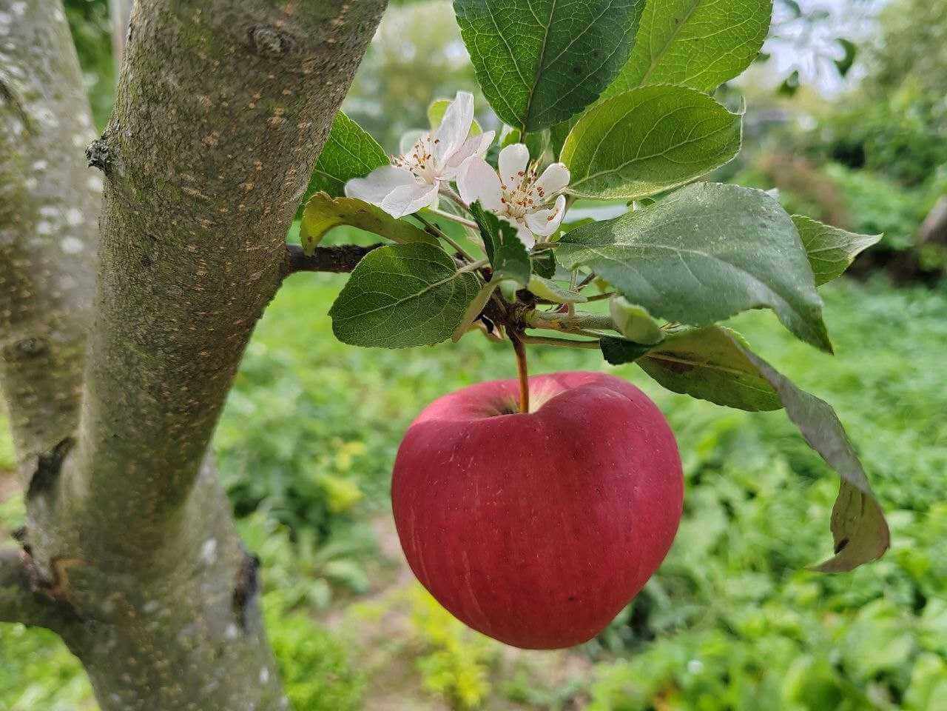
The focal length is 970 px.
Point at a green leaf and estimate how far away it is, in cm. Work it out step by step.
Pixel: (706, 259)
Edge pixels: (565, 234), (811, 278)
Size in the image = √((811 − 565)² + (278 − 234)²) = 250 px
Real size ≈ 5.3 cm
Distance = focal length × real size ÷ size in the image = 970 × 5.3 ÷ 250 = 20.6 cm
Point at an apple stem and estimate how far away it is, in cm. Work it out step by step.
Pixel: (521, 371)
Edge pixels: (516, 334), (527, 412)
Size in the image = √((527 − 516)² + (412 − 334)²) = 79 px
Real size ≈ 2.3 cm
Distance = focal length × real size ÷ size in the image = 970 × 2.3 ÷ 79 = 28.2 cm
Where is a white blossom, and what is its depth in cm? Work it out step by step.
Pixel: (425, 163)
Edge pixels: (372, 203), (473, 121)
Size in the image = √((473 − 372)² + (203 − 121)²) = 130 px
Real size ≈ 3.4 cm
Distance = focal length × real size ÷ size in the image = 970 × 3.4 ÷ 130 = 25.4 cm
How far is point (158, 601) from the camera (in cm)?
36.7
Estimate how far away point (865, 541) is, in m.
0.224
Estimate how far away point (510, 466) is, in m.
0.267
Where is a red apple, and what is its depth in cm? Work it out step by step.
Pixel: (538, 503)
Edge pixels: (405, 549), (678, 455)
Size in the image = √((678 − 405)² + (549 − 455)²) = 289 px
Real size ≈ 8.1 cm
Distance = focal length × real size ÷ size in the image = 970 × 8.1 ÷ 289 = 27.2 cm
